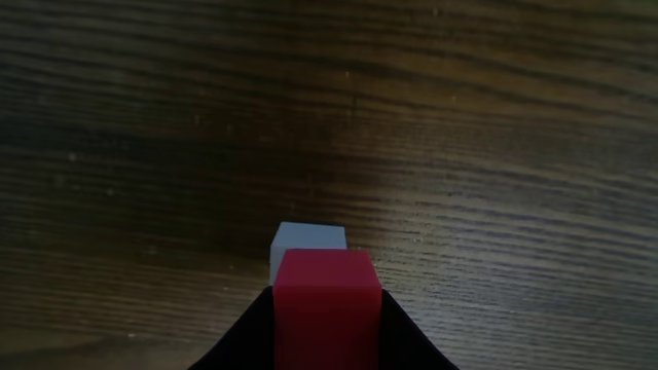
Could you estimate how far the point at (157, 318) is from the camera?
(a) 5.7 inches
(b) 2.8 inches
Answer: a
I'd like to know the distance between the point at (66, 151) and the point at (53, 340).
(a) 1.6 inches
(b) 0.8 inches
(c) 3.4 inches
Answer: c
How far from the camera would you say the point at (53, 340) is?
(a) 5.8 inches
(b) 3.1 inches
Answer: a
Work out which of the point at (154, 283) and the point at (285, 340) is closer to the camera.
(a) the point at (285, 340)
(b) the point at (154, 283)
Answer: a
how far away is the point at (66, 151) from the camera in this shot
(a) 5.2 inches
(b) 8.4 inches
Answer: a
